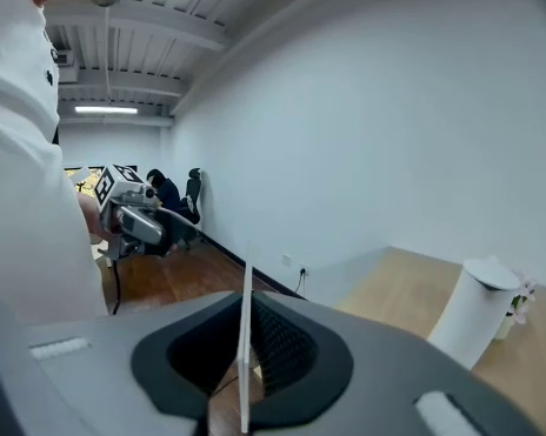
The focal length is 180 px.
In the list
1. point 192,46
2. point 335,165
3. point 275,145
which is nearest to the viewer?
point 335,165

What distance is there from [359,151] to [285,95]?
80.7 cm

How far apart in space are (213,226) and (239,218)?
2.366ft

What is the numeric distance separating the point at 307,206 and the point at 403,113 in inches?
34.13

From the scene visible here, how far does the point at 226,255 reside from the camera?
2358 mm

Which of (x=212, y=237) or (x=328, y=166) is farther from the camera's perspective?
(x=212, y=237)

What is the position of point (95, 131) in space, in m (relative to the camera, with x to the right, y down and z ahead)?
(-4.470, -2.206, 2.906)

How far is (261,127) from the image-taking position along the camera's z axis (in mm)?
1571

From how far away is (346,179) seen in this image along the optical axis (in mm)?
1110

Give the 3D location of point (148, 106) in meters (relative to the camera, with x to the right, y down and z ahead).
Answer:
(-3.366, -3.103, 3.648)

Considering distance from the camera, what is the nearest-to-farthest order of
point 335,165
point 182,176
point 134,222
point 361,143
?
point 134,222 → point 361,143 → point 335,165 → point 182,176

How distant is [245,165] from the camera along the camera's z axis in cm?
182.6

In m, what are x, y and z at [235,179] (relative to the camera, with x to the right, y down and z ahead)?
(-0.422, -0.447, 1.977)

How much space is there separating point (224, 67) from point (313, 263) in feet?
8.540

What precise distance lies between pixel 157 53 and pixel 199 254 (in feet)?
10.652

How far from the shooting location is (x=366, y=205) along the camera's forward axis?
1.044 m

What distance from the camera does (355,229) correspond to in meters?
1.112

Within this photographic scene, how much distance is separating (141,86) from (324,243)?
3912 millimetres

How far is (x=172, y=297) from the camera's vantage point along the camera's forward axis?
1411 mm

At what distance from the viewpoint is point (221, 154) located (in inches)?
84.40

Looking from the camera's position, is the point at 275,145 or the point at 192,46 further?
the point at 192,46

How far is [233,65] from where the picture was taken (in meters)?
1.728

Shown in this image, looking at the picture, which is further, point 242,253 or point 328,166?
point 242,253
